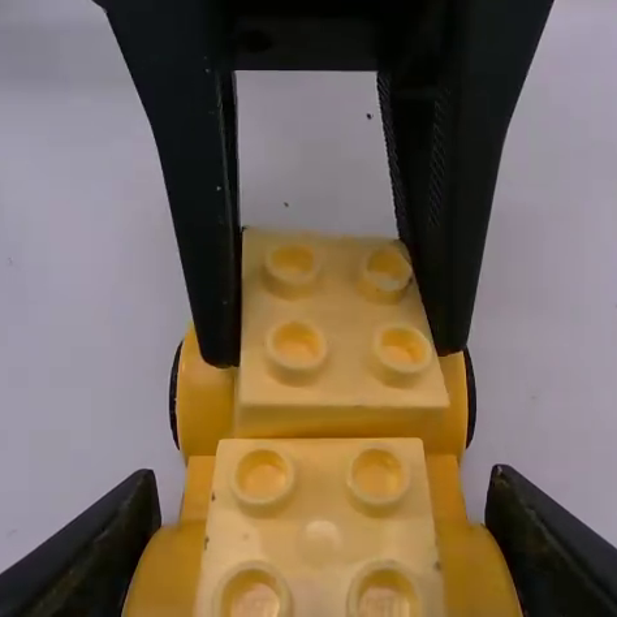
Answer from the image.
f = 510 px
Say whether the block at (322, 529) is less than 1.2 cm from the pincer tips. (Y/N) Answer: N.
